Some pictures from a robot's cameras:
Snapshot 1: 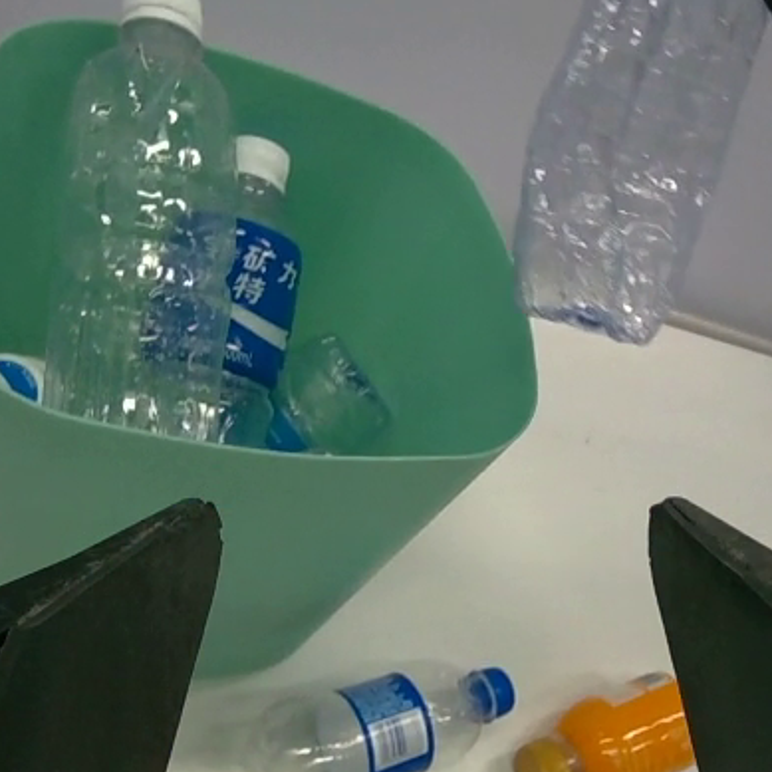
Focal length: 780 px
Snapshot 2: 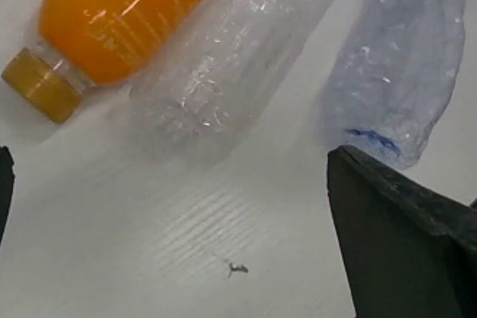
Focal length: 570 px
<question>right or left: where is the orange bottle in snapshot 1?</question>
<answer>right</answer>
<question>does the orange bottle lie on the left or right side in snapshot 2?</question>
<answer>left</answer>
